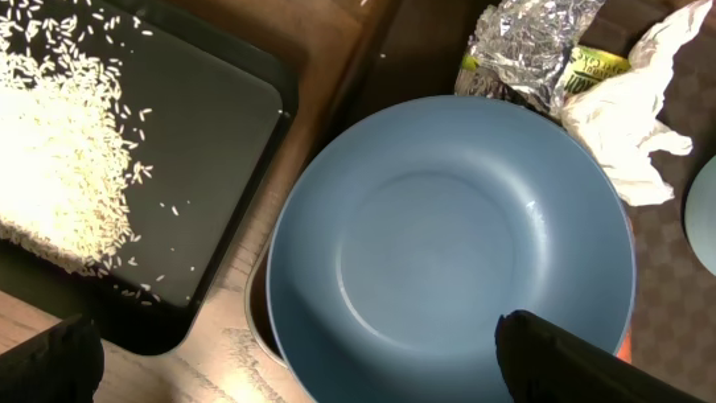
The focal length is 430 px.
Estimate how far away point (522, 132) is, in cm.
23.7
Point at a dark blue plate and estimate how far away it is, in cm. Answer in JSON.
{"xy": [453, 223], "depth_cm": 27.7}
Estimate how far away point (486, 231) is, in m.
0.28
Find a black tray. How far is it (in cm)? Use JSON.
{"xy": [215, 86], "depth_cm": 27.1}
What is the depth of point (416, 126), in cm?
24.3
